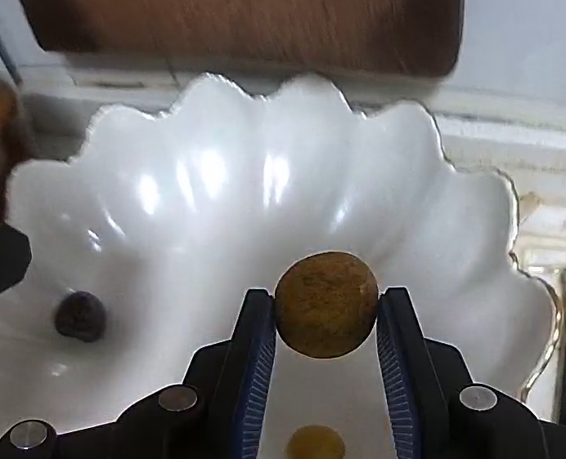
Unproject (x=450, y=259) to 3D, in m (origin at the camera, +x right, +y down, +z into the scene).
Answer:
(0.077, 0.015, 0.225)

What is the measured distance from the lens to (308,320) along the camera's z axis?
0.116 m

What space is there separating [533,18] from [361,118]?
0.103 metres

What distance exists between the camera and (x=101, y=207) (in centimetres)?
28.4

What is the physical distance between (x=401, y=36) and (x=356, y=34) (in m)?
0.020

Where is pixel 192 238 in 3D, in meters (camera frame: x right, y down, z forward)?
(-0.052, 0.006, 0.289)

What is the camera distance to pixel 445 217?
0.749 feet

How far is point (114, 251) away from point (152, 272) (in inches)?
1.06

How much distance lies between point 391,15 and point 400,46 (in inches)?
0.59

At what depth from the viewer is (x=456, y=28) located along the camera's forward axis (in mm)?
186

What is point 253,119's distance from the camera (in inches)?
11.09

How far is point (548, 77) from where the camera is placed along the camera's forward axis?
22.2 cm

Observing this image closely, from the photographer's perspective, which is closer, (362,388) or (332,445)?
(332,445)

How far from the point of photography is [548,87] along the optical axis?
0.228 meters

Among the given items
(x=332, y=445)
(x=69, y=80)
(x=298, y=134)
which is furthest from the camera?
(x=69, y=80)

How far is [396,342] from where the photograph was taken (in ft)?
0.317

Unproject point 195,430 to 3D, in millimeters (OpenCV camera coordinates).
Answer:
(-14, 32, 76)

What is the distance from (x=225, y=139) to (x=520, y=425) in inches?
9.65

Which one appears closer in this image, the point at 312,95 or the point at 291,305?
the point at 291,305

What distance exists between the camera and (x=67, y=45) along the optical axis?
285mm

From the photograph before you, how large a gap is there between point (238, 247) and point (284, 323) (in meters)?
0.165

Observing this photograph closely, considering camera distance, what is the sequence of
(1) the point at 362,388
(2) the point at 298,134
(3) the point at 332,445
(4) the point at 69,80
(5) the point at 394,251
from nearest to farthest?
(3) the point at 332,445 → (1) the point at 362,388 → (5) the point at 394,251 → (2) the point at 298,134 → (4) the point at 69,80

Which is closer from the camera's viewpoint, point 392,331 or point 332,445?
point 392,331
